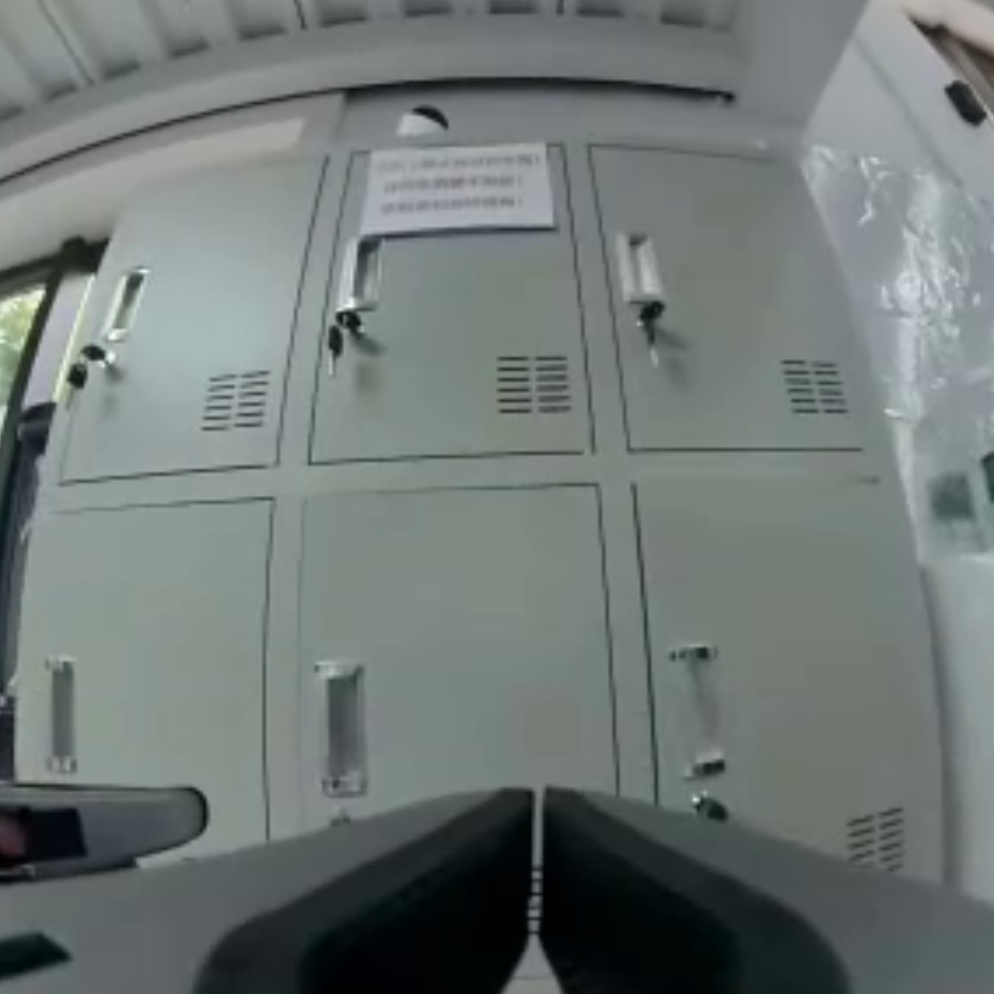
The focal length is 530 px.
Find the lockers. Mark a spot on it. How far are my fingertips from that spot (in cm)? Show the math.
Where the fingertips would meet: pixel (499, 781), depth ≈ 10.7 cm
Lockers: pixel (460, 551), depth ≈ 44.2 cm
Ahead = object depth - fingertip depth = 44.2 - 10.7 = 33.5 cm
Right of the fingertips ≈ -5.4 cm
Down from the fingertips ≈ -3.7 cm
Total distance = √(ahead² + right² + down²) = √(33.5² + (-5.4)² + (-3.7)²) = 34.1 cm
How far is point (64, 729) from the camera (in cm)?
38.5
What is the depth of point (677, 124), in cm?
121.3
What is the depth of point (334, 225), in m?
0.53
